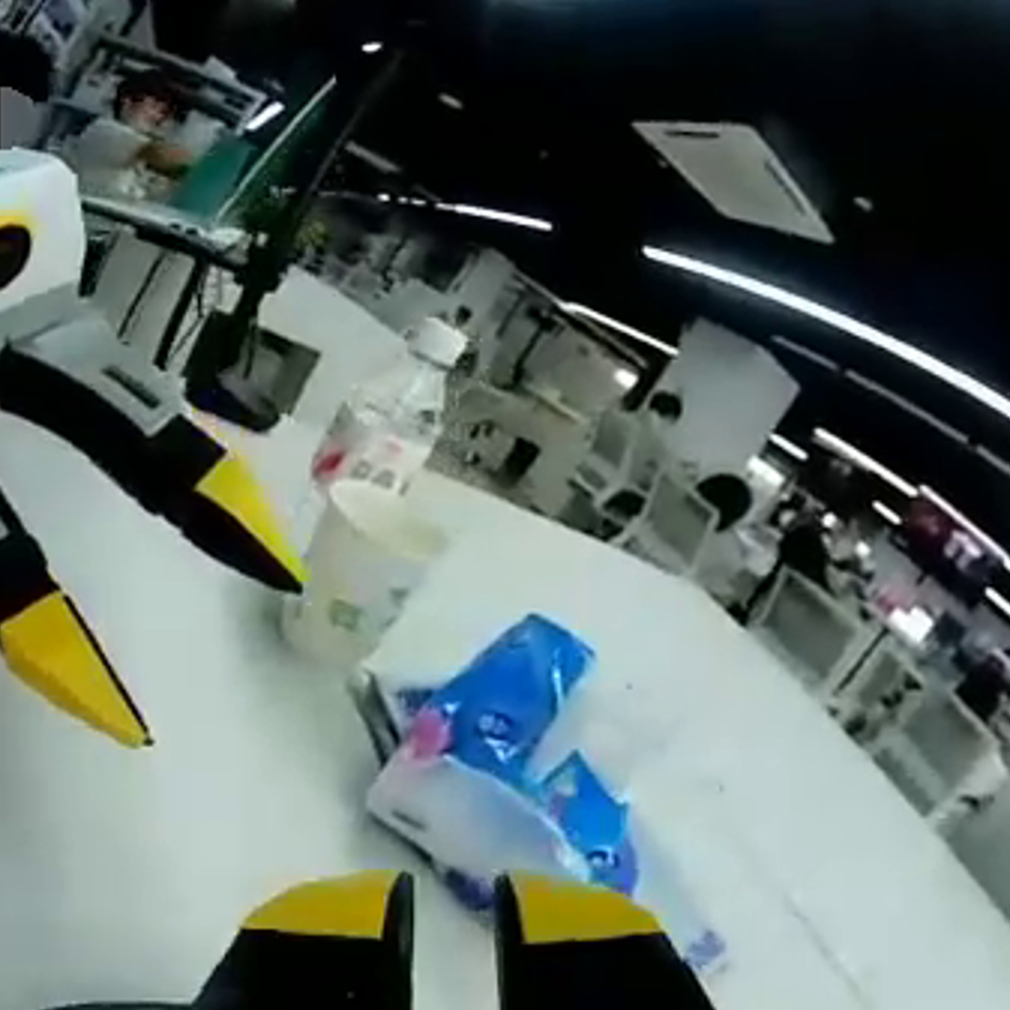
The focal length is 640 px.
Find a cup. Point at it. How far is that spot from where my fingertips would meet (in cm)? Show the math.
Where the fingertips would meet: pixel (492, 853), depth ≈ 12.8 cm
Cup: pixel (373, 549), depth ≈ 30.0 cm
Ahead = object depth - fingertip depth = 30.0 - 12.8 = 17.2 cm
Right of the fingertips ≈ -4.2 cm
Down from the fingertips ≈ -7.6 cm
Distance = sqrt(ahead^2 + right^2 + down^2) = sqrt(17.2^2 + (-4.2)^2 + (-7.6)^2) = 19.3 cm
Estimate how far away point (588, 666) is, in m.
0.282
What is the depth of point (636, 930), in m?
0.086
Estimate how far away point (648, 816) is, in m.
0.376
